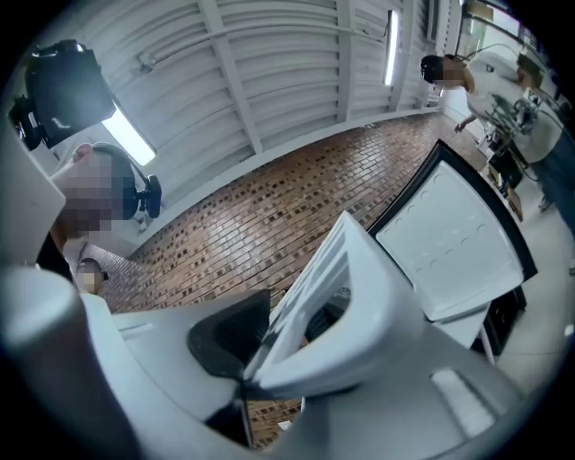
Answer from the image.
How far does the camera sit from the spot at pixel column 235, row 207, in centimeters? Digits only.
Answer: 117.9
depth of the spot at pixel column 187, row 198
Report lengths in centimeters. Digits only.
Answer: 136.1
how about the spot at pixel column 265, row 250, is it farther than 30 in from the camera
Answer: Yes
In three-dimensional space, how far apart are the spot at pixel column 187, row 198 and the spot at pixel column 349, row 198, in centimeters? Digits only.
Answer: 173.2
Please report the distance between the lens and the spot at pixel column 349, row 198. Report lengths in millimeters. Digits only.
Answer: 1064
